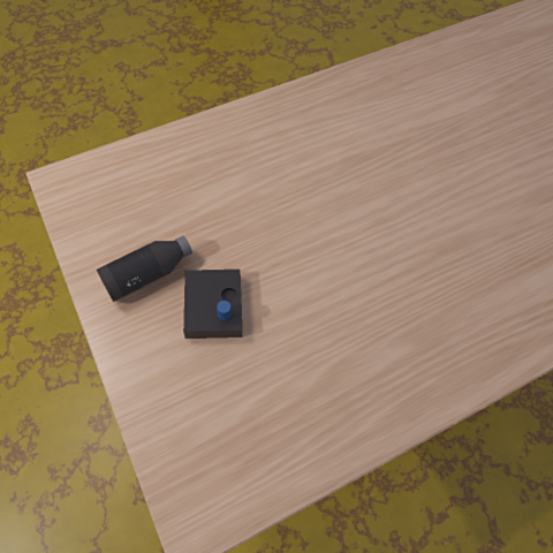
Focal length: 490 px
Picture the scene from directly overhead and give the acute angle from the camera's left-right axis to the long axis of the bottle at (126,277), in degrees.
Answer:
About 34 deg.
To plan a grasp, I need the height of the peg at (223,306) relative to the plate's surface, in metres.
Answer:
About 0.023 m.
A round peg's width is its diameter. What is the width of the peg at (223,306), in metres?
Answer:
About 0.018 m.
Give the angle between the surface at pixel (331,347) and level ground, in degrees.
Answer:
About 0 deg.
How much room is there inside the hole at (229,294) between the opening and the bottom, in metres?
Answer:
About 0.007 m.
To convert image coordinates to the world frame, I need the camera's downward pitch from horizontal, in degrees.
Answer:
About 60 deg.
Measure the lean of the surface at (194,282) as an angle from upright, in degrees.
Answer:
About 90 deg.
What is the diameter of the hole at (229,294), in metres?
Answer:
About 0.022 m.
